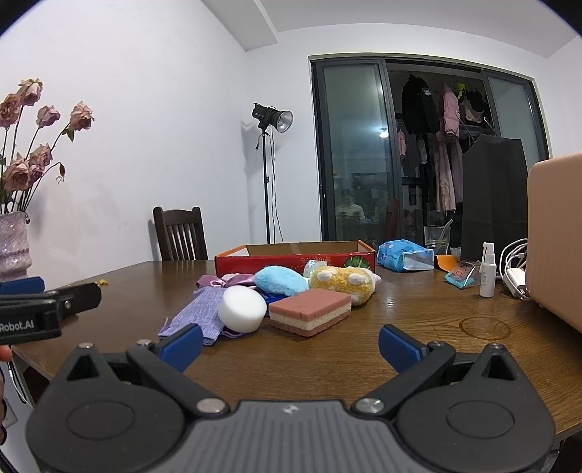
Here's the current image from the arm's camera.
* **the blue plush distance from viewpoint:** 15 inches.
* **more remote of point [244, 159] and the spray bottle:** Point [244, 159].
